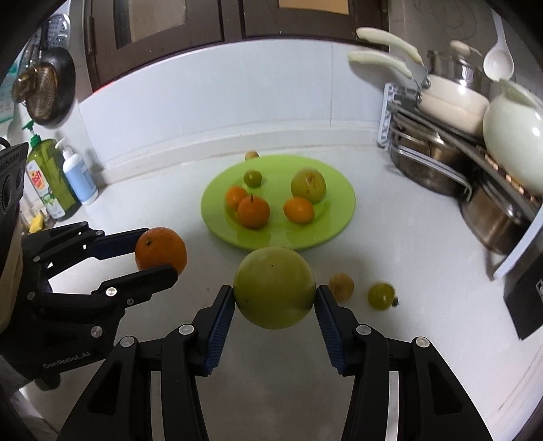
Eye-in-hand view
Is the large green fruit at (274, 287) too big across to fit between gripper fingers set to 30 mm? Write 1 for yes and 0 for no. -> 1
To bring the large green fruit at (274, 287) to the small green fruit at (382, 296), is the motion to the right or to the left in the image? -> right
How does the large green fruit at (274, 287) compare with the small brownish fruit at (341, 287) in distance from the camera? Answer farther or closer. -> closer
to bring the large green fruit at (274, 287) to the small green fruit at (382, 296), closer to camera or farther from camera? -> farther
